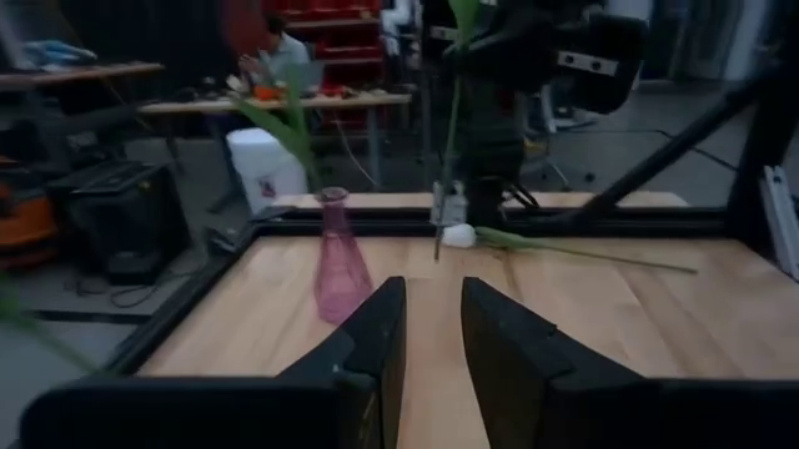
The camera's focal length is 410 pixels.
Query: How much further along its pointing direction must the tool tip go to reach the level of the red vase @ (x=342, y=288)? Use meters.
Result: Looks like 0.298 m.
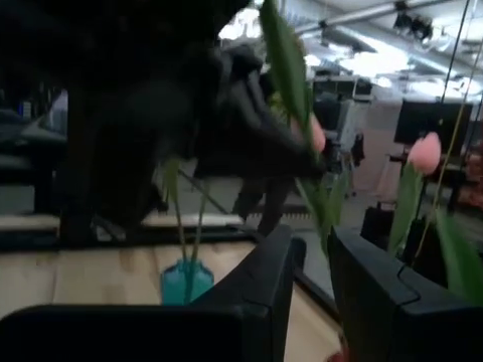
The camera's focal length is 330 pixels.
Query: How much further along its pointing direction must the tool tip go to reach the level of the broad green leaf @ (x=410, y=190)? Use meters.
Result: Looks like 0.219 m.
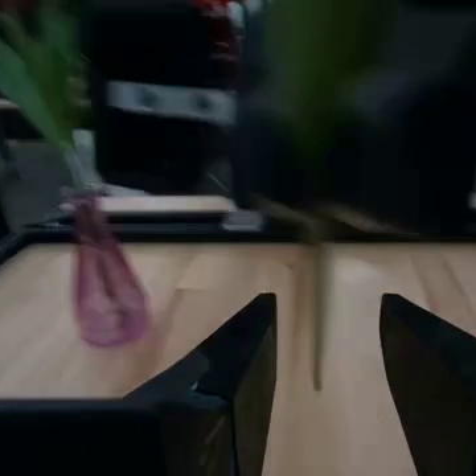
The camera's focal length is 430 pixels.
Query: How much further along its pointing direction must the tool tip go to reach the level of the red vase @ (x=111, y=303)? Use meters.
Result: Looks like 0.265 m.
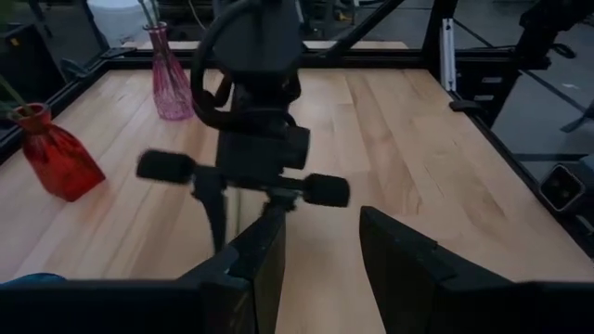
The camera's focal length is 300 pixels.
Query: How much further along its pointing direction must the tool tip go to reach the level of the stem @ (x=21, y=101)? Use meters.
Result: Looks like 0.232 m.
